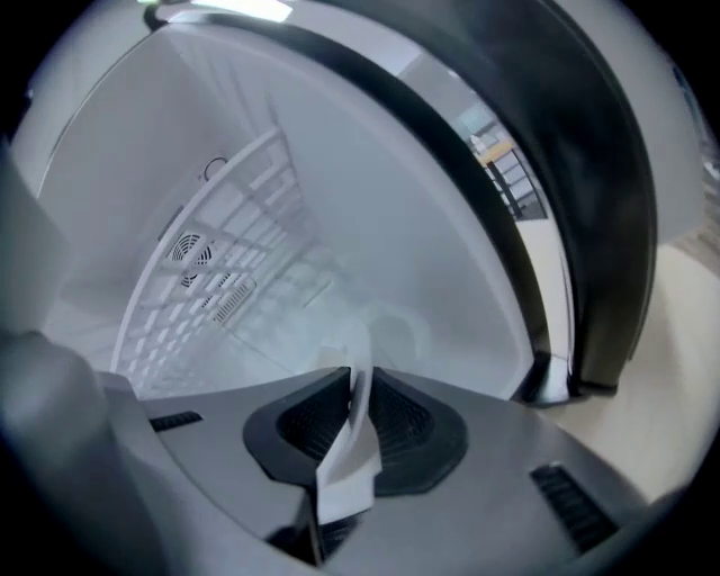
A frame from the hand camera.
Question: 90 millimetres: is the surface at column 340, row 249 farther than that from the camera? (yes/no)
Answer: yes

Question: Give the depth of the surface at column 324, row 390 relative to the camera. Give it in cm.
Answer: 7.8 centimetres

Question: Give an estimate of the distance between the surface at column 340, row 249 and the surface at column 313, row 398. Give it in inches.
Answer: 6.7 inches

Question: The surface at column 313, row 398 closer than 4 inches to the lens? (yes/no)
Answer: yes

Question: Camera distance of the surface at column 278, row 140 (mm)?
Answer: 68 millimetres

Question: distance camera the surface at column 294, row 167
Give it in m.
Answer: 0.093 metres

